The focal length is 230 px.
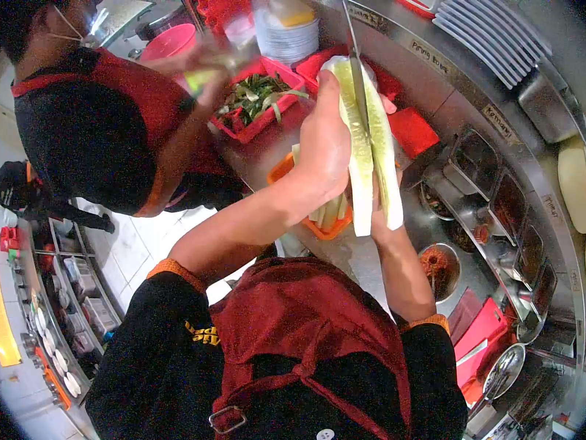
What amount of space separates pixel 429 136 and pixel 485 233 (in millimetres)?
355

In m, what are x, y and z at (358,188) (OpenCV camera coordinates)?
(0.072, -0.035, 0.241)

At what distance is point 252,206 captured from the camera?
0.248 m

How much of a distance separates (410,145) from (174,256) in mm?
692

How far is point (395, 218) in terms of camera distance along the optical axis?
0.811ft

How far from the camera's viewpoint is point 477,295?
1.883 feet

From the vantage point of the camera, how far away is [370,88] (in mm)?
194

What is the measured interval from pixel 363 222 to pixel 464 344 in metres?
0.723

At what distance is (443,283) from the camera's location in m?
0.551

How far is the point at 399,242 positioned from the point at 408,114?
1.801 ft

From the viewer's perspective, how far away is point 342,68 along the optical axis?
188mm

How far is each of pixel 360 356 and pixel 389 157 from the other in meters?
0.211

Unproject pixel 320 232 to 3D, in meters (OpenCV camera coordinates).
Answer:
(0.069, 0.030, 0.568)

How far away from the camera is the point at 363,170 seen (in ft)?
0.752

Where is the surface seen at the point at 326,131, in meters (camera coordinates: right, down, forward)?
(0.029, -0.077, 0.184)

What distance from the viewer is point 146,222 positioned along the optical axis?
1.775 metres

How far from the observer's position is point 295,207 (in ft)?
0.759
